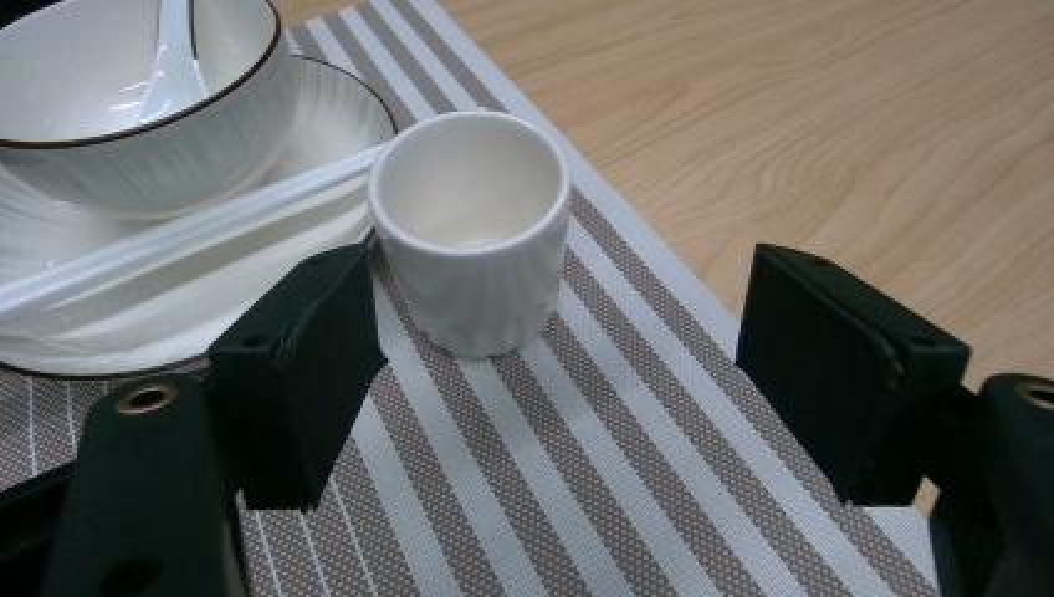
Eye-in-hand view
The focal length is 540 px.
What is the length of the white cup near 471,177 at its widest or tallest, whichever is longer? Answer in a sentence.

In real life, the white cup near 471,177 is about 8.5 cm long.

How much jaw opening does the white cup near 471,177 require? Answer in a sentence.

A gripper closing on the white cup near 471,177 needs an opening of about 5.6 cm.

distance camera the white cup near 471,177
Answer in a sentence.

The estimated depth of the white cup near 471,177 from the camera is 20.3 cm.

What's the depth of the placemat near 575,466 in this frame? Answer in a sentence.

The range from the camera to the placemat near 575,466 is 18.6 cm.

